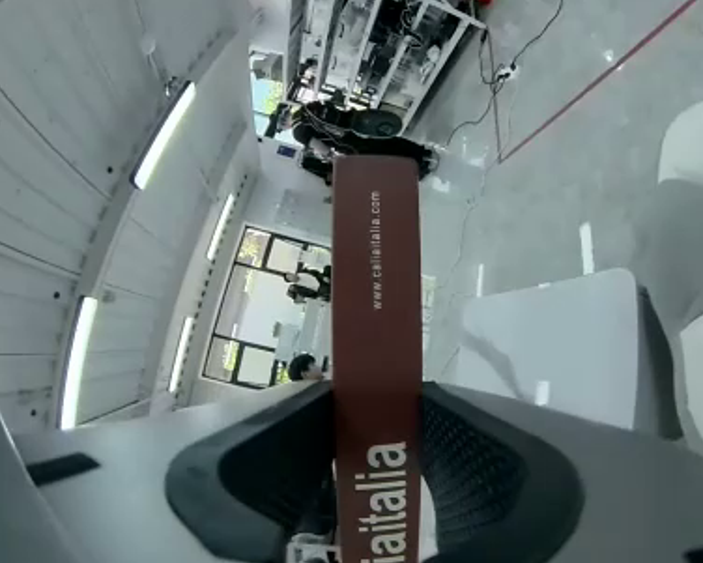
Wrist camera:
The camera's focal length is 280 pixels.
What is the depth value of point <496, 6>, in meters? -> I'd say 1.621 meters.
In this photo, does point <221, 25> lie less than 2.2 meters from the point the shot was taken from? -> No.
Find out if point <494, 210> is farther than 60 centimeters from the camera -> Yes.
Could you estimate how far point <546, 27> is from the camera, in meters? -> That's 1.032 meters.
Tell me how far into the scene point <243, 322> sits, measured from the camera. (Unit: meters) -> Maybe 5.087 meters.
